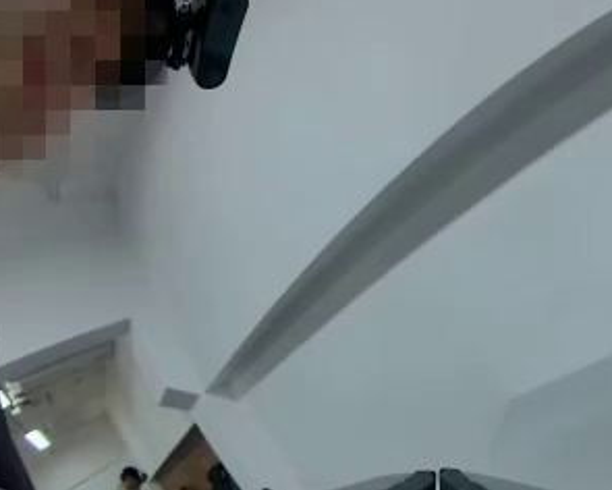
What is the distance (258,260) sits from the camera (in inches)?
39.36

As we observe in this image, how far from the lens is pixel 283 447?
1326 millimetres

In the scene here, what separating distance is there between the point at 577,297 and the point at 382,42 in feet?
2.334

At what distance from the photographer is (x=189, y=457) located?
2.527 metres

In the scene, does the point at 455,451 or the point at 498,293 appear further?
the point at 455,451

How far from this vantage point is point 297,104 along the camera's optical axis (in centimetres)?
83.5

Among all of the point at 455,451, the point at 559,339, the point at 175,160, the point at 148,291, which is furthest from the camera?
the point at 148,291

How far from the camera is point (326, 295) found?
0.991 meters

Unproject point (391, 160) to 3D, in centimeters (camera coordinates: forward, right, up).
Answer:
(65.2, 16.9, 18.1)

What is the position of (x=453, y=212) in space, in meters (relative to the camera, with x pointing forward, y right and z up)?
(0.691, 0.336, 0.087)

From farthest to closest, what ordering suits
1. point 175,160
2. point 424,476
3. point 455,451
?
point 175,160
point 455,451
point 424,476

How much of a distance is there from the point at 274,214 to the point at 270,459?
1.220 m

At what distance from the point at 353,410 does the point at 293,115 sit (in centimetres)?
92.3

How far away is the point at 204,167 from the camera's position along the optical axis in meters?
1.180

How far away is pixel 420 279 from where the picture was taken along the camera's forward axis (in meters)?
0.763

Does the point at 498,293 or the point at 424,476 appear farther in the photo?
the point at 498,293

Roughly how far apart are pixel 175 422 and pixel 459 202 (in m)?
2.555

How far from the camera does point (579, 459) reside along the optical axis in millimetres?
291

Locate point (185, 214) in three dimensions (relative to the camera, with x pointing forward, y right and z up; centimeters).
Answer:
(131.9, -47.6, 12.5)

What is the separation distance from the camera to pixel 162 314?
65.99 inches

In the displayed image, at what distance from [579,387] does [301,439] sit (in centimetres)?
112.5

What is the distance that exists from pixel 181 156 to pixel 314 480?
1484 millimetres

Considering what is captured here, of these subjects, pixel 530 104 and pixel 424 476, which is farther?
pixel 530 104
